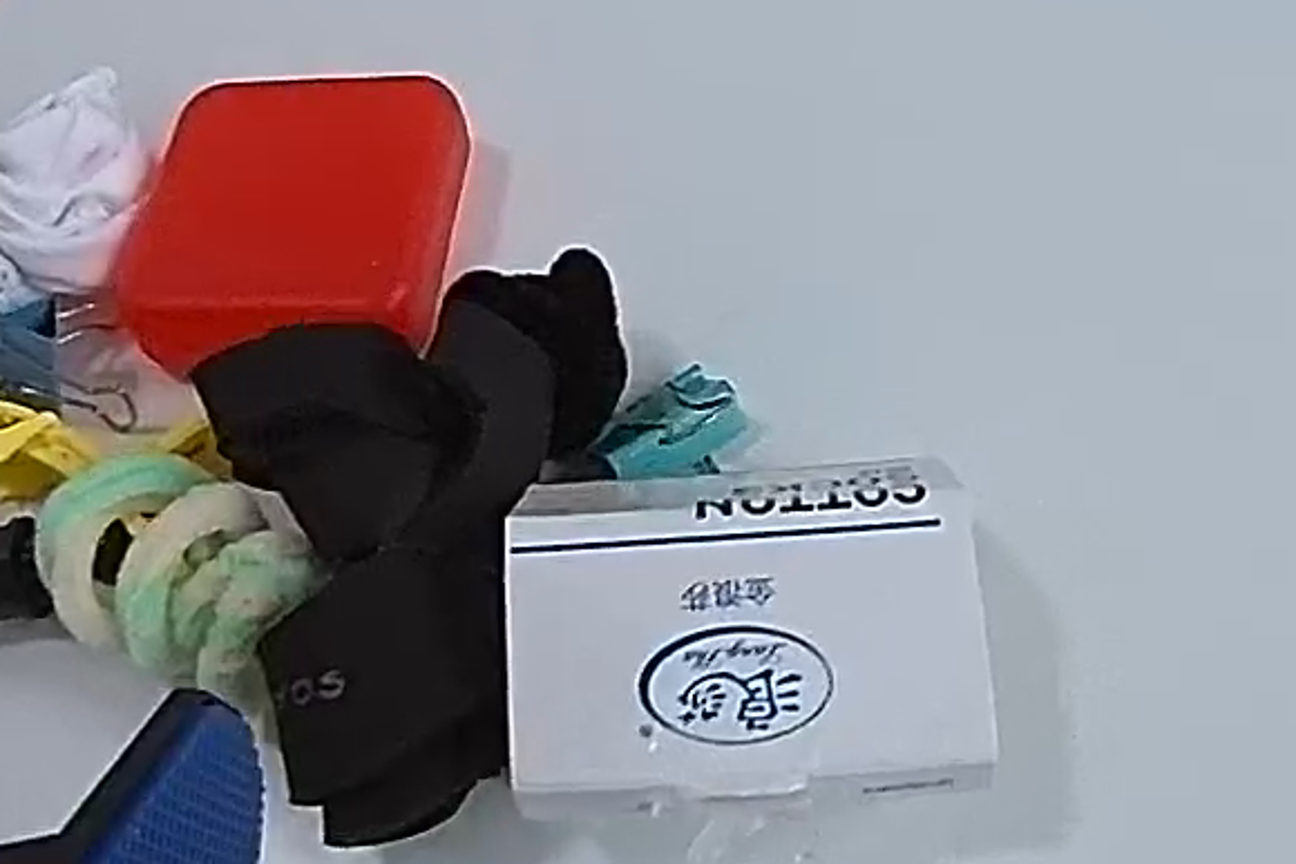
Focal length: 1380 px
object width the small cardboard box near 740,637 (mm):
63
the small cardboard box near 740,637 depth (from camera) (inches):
7
